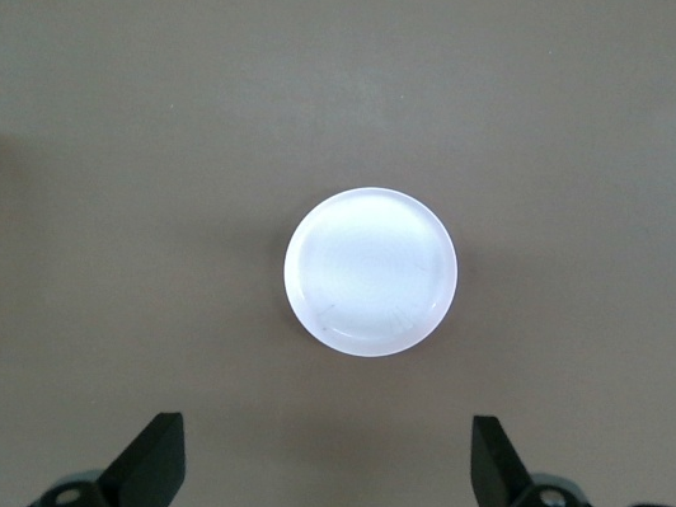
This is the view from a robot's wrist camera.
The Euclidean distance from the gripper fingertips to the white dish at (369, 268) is 38 cm.
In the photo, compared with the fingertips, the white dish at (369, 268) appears higher.
